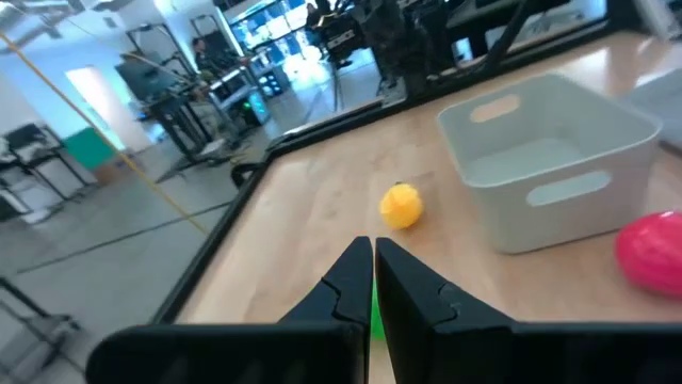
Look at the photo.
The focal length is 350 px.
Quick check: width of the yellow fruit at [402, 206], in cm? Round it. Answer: The yellow fruit at [402, 206]: about 5 centimetres.
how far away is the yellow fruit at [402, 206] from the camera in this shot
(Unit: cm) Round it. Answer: The depth is 37 centimetres.
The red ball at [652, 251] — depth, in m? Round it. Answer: Maybe 0.21 metres.
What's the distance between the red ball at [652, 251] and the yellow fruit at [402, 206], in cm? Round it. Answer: They're about 21 centimetres apart.
